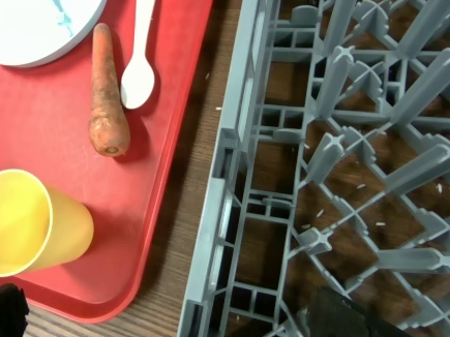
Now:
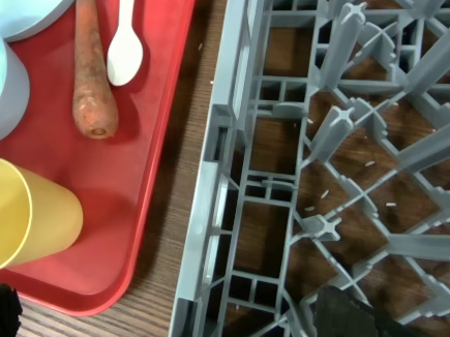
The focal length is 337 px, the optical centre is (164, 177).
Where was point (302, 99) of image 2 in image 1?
[300, 126]
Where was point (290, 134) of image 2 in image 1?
[288, 158]
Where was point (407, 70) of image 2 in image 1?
[393, 104]
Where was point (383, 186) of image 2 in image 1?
[372, 207]
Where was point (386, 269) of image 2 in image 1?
[377, 284]
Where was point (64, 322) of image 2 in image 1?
[71, 329]
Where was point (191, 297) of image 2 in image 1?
[199, 299]
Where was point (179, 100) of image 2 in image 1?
[187, 124]
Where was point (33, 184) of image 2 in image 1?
[53, 195]
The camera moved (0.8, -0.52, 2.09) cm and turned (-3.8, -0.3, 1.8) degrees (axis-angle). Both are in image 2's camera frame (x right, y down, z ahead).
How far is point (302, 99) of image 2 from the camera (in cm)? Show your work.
Same point in image 1: (300, 126)
Lens distortion: small
With the camera's turn undone = (300, 126) rotated by (3.8, 0.3, -1.8) degrees = (302, 98)
Disparity in y = 98 - 99 = -1 px, too small to triangulate
Estimated depth ≈ 24.6 cm
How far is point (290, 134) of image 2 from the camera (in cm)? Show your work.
Same point in image 1: (288, 158)
Lens distortion: small
With the camera's turn undone = (288, 158) rotated by (3.8, 0.3, -1.8) degrees = (290, 131)
Disparity in y = 131 - 134 = -3 px, too small to triangulate
Estimated depth ≈ 25.0 cm
